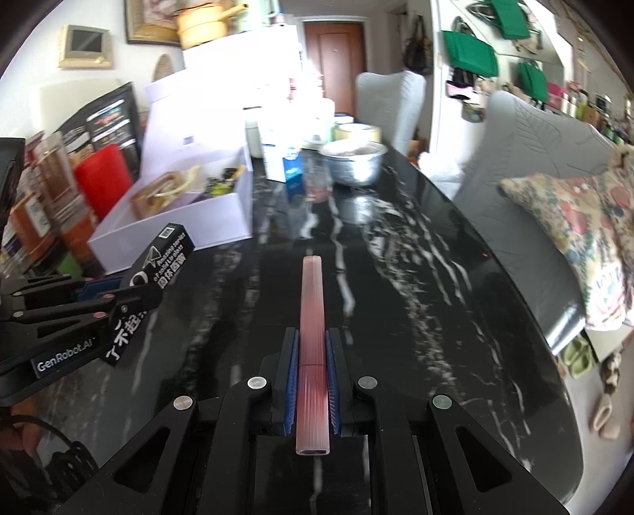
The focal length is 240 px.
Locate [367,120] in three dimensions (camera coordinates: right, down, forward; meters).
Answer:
(0.200, -0.540, 0.745)

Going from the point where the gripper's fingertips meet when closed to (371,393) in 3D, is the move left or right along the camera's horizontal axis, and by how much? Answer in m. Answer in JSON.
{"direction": "right", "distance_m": 0.018}

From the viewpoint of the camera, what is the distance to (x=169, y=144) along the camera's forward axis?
14.82 inches

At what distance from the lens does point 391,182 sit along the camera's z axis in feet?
1.150

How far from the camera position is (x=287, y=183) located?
37.4 centimetres

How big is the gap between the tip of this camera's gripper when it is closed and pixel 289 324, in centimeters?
6.1

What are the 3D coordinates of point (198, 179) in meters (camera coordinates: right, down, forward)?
(-0.217, -0.174, 0.409)

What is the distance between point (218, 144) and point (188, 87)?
222 millimetres

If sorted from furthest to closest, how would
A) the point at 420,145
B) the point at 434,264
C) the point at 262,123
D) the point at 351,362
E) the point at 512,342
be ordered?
the point at 420,145 > the point at 262,123 > the point at 434,264 > the point at 512,342 > the point at 351,362

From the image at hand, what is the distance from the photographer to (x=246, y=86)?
0.398 meters

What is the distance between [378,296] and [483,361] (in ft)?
0.343

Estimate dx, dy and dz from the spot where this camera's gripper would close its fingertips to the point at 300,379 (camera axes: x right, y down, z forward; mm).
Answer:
(-6, 11, -31)

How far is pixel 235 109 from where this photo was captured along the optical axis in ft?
1.280

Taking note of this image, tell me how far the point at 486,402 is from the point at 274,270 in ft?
0.704

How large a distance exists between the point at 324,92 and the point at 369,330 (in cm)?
402.0

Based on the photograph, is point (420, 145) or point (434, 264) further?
point (420, 145)

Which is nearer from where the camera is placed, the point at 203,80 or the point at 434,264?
the point at 434,264

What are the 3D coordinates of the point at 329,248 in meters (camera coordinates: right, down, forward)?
(0.018, -0.022, 0.248)

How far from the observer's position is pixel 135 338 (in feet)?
0.596

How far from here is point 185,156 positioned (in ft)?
1.236

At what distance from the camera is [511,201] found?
1.048ft

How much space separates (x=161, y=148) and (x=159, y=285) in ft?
1.272

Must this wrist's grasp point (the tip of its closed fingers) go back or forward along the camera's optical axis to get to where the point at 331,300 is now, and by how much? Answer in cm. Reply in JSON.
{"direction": "forward", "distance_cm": 7.1}

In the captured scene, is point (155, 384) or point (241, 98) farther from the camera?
point (241, 98)

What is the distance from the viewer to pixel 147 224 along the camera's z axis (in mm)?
229

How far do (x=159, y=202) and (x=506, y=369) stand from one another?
19.82 inches

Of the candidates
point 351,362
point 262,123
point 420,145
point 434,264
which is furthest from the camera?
point 420,145
